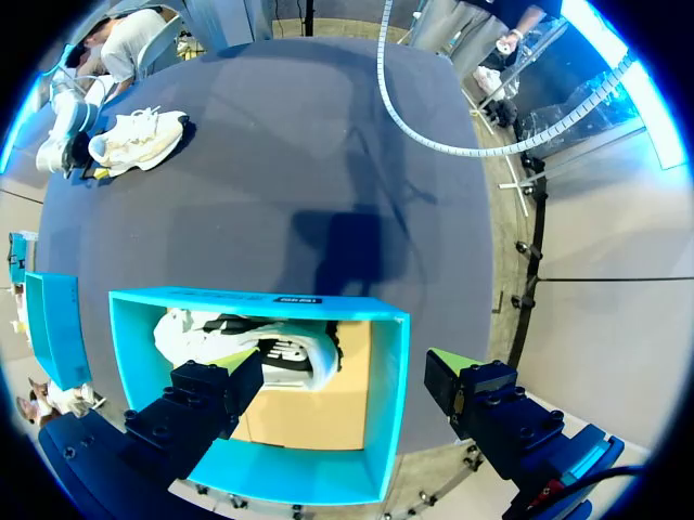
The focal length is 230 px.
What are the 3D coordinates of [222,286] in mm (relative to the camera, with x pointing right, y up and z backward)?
(-195, -34, -327)

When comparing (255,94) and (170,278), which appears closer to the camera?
(170,278)

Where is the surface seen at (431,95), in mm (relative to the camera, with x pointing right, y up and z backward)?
(191, 377, -382)

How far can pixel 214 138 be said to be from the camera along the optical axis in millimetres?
335

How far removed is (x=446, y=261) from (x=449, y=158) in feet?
0.659

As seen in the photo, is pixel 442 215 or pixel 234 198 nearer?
pixel 234 198

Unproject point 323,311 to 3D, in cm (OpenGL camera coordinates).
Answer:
(-2.0, -4.2, -20.4)

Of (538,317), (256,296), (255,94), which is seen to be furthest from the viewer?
(538,317)

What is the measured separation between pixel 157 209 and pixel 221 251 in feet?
0.594

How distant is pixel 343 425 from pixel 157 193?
1.815 ft

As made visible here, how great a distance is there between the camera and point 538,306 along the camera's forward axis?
1071 millimetres

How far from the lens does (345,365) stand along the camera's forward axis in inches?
13.17

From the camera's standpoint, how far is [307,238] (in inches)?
13.51

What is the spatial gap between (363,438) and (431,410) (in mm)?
136

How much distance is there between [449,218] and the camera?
1.204ft

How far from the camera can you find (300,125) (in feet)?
1.151

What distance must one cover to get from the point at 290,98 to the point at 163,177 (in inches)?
11.66

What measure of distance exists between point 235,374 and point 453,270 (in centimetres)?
36.9

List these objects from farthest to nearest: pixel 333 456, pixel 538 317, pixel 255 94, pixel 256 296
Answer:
1. pixel 538 317
2. pixel 255 94
3. pixel 333 456
4. pixel 256 296

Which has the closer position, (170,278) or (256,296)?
(256,296)

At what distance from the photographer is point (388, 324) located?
256 millimetres

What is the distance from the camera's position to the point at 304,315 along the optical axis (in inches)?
7.86

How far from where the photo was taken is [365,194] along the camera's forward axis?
35.5 cm
